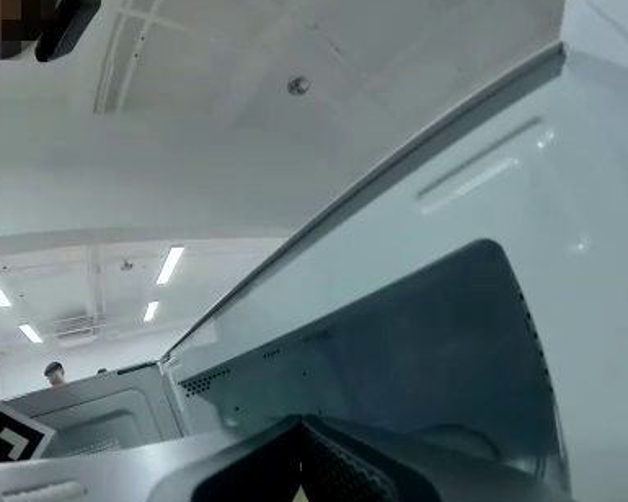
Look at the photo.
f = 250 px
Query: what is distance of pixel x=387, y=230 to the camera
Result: 2.8 inches
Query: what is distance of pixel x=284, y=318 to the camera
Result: 4.0 inches
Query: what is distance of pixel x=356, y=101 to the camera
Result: 125.1 inches
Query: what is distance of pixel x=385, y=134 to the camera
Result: 152.7 inches
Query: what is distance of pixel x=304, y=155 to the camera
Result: 138.1 inches
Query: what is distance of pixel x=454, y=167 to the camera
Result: 2.4 inches
